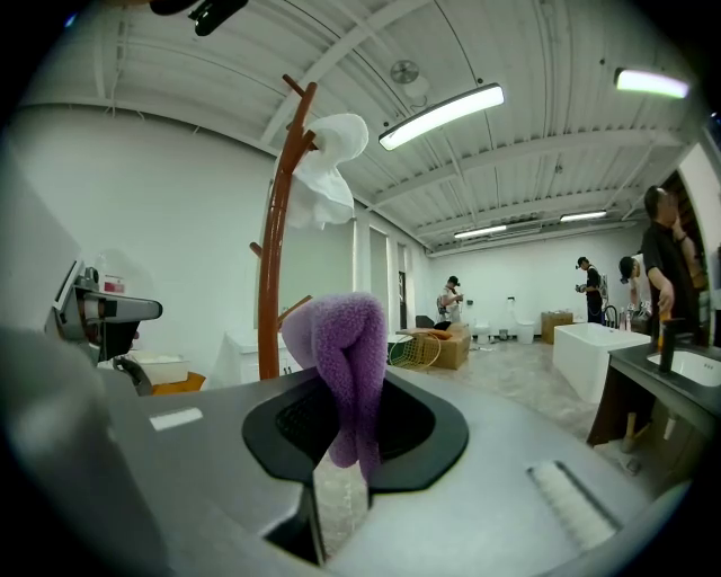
> Seen from the camera, which is farther off, pixel x=239, y=167 or pixel x=500, y=313?
Pixel x=500, y=313.
> Which one is less deep in the scene, pixel x=216, y=220 or pixel x=499, y=172?
Pixel x=216, y=220.
> How far into the scene is pixel x=516, y=303, counting from the camera?
Approximately 3.1m.
> Farther one, pixel x=282, y=265 or pixel x=452, y=216?
Pixel x=452, y=216.
> How far apart are pixel x=239, y=167 and pixel x=452, y=216 in real space, point to point?
Approximately 3.7m.
